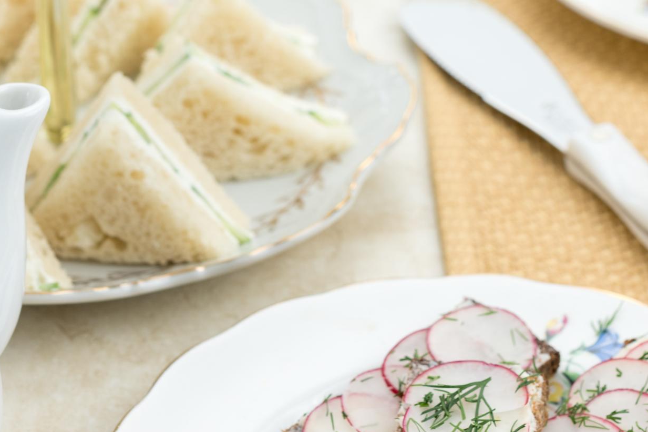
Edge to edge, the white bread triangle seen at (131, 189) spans 6.9 centimetres.
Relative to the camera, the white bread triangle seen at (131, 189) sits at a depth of 48.7 centimetres.
